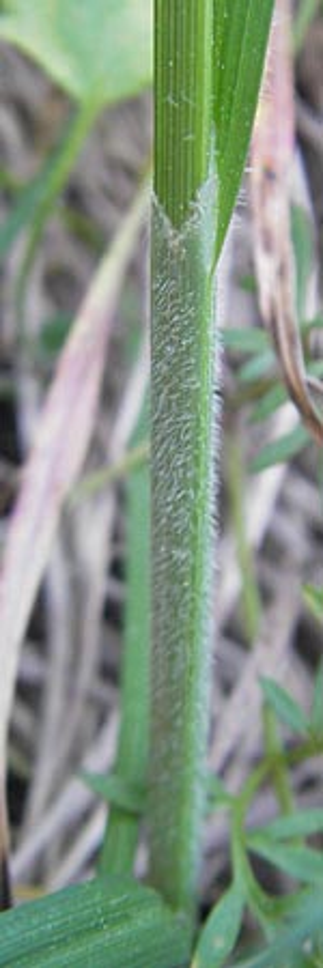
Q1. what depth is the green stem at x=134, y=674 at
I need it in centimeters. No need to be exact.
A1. ~17 centimeters

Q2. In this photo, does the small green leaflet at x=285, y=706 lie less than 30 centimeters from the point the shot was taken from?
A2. yes

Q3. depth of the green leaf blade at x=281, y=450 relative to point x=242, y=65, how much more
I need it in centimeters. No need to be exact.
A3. ~4 centimeters

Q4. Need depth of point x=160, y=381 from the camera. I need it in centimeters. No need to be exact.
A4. ~13 centimeters

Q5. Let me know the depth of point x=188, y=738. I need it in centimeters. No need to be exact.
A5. ~14 centimeters

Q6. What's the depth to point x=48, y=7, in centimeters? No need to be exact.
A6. ~19 centimeters

